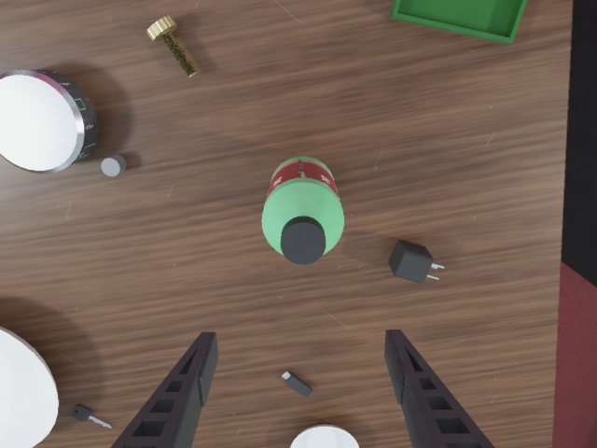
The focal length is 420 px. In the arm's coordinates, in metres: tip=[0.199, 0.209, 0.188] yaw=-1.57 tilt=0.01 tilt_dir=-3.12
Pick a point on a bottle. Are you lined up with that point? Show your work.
Bottle: pixel (302, 211)
Spot straight below the gripper: (301, 239)
Offset right in the image: about 0.001 m
Offset up in the image: about 0.013 m
Image right, in the arm's axes = (cos(yaw), sin(yaw)) = (cos(-1.57), sin(-1.57)) = (0.001, -1.000)
Image up, in the arm's axes = (-sin(yaw), cos(yaw)) = (1.000, 0.001)
Move = offset right * image right + offset up * image up = 0.001 * (0.001, -1.000) + 0.013 * (1.000, 0.001) = (0.013, -0.001) m
New position = tip + move = (0.199, 0.209) + (0.013, -0.001) = (0.212, 0.208) m
Length of the move = sqrt(0.013^2 + (-0.001)^2) = 0.013 m
Lined up (within 0.02 m)? 0.013 < 0.02, so yes
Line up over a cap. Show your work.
Cap: pixel (113, 165)
Spot straight below the gripper: (301, 239)
Offset right in the image: about -0.168 m
Offset up in the image: about 0.024 m
Image right, in the arm's axes = (cos(yaw), sin(yaw)) = (cos(-1.57), sin(-1.57)) = (0.001, -1.000)
Image up, in the arm's axes = (-sin(yaw), cos(yaw)) = (1.000, 0.001)
Move = offset right * image right + offset up * image up = -0.168 * (0.001, -1.000) + 0.024 * (1.000, 0.001) = (0.024, 0.168) m
New position = tip + move = (0.199, 0.209) + (0.024, 0.168) = (0.223, 0.377) m
Length of the move = sqrt(0.024^2 + 0.168^2) = 0.170 m
Lined up before moving (within 0.02 m)? 0.170 >= 0.02, so no
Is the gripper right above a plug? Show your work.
Plug: pixel (298, 384)
Spot straight below the gripper: (301, 239)
Offset right in the image: about -0.006 m
Offset up in the image: about -0.227 m
Image right, in the arm's axes = (cos(yaw), sin(yaw)) = (cos(-1.57), sin(-1.57)) = (0.001, -1.000)
Image up, in the arm's axes = (-sin(yaw), cos(yaw)) = (1.000, 0.001)
Move = offset right * image right + offset up * image up = -0.006 * (0.001, -1.000) + (-0.227) * (1.000, 0.001) = (-0.227, 0.006) m
New position = tip + move = (0.199, 0.209) + (-0.227, 0.006) = (-0.028, 0.215) m
Length of the move = sqrt((-0.227)^2 + 0.006^2) = 0.227 m
Lined up (within 0.02 m)? 0.227 >= 0.02, so no
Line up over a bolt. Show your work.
Bolt: pixel (171, 42)
Spot straight below the gripper: (301, 239)
Offset right in the image: about -0.104 m
Offset up in the image: about 0.125 m
Image right, in the arm's axes = (cos(yaw), sin(yaw)) = (cos(-1.57), sin(-1.57)) = (0.001, -1.000)
Image up, in the arm's axes = (-sin(yaw), cos(yaw)) = (1.000, 0.001)
Move = offset right * image right + offset up * image up = -0.104 * (0.001, -1.000) + 0.125 * (1.000, 0.001) = (0.125, 0.104) m
New position = tip + move = (0.199, 0.209) + (0.125, 0.104) = (0.324, 0.313) m
Length of the move = sqrt(0.125^2 + 0.104^2) = 0.163 m
Lined up before moving (within 0.02 m)? 0.163 >= 0.02, so no
